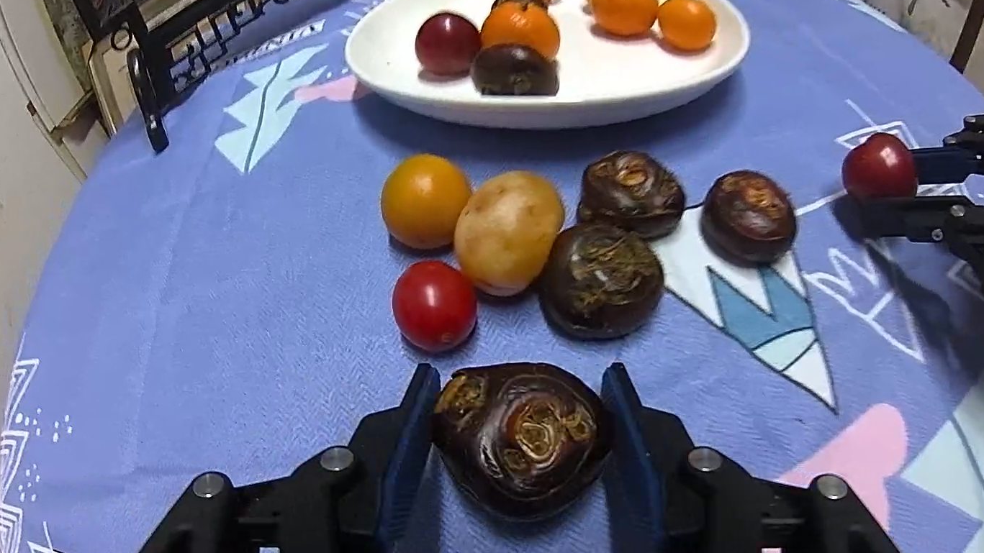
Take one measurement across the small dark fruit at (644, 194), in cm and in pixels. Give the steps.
Actual size ≈ 4.2 cm
Edge pixels: (581, 179), (684, 205)
Apparent size = √((684 − 581)² + (205 − 179)²) = 106 px
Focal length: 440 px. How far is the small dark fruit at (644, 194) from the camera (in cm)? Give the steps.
Depth = focal length × actual size / apparent size = 440 × 4.2 / 106 = 17.4 cm
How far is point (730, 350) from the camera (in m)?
0.139
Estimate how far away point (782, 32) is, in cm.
27.8
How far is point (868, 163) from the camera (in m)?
0.142
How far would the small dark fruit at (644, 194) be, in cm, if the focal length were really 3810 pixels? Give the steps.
Depth = focal length × actual size / apparent size = 3810 × 4.2 / 106 = 151.0 cm
